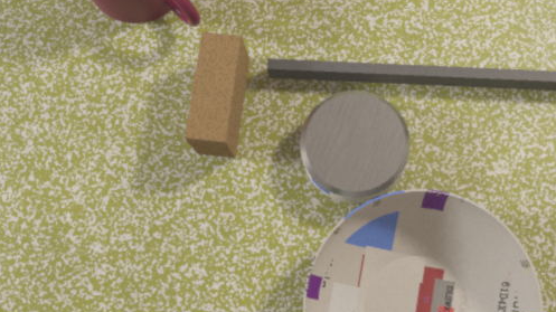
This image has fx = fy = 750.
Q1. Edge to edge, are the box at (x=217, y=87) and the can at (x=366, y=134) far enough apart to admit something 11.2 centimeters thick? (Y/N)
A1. N

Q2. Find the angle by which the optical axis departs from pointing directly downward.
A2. Approx. 14 degrees

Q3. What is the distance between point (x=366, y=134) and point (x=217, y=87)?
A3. Approx. 11.8 centimeters

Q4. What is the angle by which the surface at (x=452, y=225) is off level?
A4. Approx. 41 degrees

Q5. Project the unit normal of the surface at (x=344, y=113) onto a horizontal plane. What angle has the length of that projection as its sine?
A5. Approx. 0 degrees

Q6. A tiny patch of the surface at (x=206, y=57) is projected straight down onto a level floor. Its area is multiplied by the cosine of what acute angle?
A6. Approx. 0 degrees

